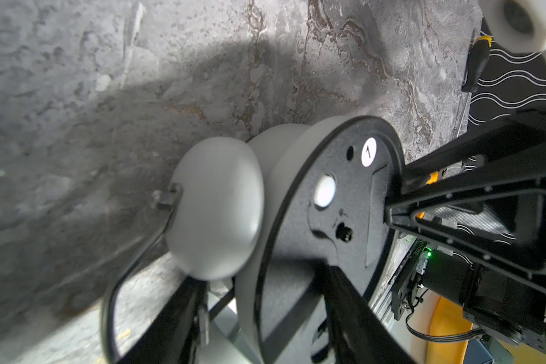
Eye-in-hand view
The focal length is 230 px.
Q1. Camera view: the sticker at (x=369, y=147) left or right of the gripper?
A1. right

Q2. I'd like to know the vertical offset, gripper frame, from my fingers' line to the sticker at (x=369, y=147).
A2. 4.5 centimeters up

